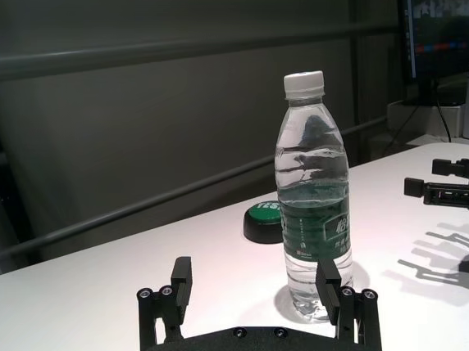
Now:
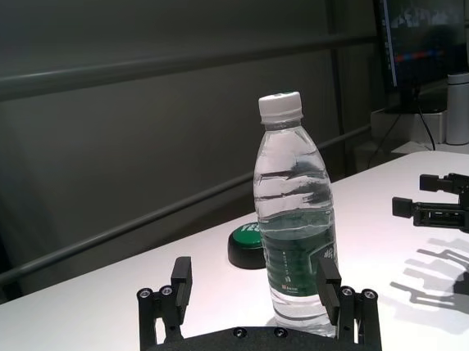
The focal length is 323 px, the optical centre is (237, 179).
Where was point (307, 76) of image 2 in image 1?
[325, 65]
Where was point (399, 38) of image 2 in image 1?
[421, 29]
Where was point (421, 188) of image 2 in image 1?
[434, 172]
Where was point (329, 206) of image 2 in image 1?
[344, 180]
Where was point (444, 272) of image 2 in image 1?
[451, 253]
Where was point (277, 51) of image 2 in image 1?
[297, 39]
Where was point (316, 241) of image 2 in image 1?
[331, 211]
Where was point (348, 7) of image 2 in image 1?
out of view
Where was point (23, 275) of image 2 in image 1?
[46, 243]
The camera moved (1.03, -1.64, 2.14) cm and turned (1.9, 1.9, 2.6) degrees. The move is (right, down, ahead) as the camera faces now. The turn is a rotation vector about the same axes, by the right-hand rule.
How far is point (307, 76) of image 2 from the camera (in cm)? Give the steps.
In image 1: (325, 65)
Lens distortion: small
Without the rotation = (325, 65) rotated by (-1.9, -1.9, -2.6) degrees = (308, 74)
Shift in y = 74 - 76 = -2 px, too small to triangulate
Estimated depth ≈ 119.4 cm
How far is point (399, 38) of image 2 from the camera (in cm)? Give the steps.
In image 1: (421, 29)
Lens distortion: small
Without the rotation = (421, 29) rotated by (-1.9, -1.9, -2.6) degrees = (398, 37)
Shift in x = 398 - 399 = -1 px, too small to triangulate
Estimated depth ≈ 94.2 cm
